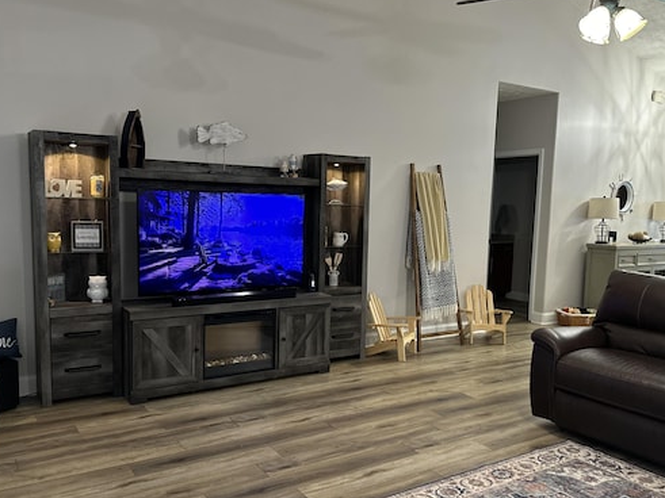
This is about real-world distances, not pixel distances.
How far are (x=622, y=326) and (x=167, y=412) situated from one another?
3095 millimetres

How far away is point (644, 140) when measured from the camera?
7977 mm

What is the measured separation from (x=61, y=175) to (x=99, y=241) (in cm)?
51

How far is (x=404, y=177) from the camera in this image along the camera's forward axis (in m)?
5.96

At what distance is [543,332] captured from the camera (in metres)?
3.90

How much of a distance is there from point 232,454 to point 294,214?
2183 millimetres

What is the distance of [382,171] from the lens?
582cm

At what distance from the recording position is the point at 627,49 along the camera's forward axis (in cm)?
750

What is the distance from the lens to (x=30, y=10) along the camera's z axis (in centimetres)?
412

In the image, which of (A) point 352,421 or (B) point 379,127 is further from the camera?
(B) point 379,127

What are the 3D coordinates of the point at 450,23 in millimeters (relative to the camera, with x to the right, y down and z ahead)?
(1178, -2249, 6056)

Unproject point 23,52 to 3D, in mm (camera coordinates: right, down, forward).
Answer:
(-2046, -1306, 4110)

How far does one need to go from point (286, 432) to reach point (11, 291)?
2.14 m

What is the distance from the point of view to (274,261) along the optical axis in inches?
193

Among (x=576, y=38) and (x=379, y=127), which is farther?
(x=576, y=38)

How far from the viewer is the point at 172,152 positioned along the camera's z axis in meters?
4.68

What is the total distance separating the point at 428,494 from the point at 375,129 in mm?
3653

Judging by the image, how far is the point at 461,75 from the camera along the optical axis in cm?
621

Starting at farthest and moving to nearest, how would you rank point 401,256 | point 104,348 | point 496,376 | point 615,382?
point 401,256 → point 496,376 → point 104,348 → point 615,382

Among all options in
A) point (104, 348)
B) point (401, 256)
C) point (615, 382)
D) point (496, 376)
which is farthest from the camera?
point (401, 256)

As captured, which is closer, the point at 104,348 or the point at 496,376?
the point at 104,348

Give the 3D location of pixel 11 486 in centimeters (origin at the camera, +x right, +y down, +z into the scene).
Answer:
(-155, 115, 294)

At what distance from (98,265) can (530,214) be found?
595cm
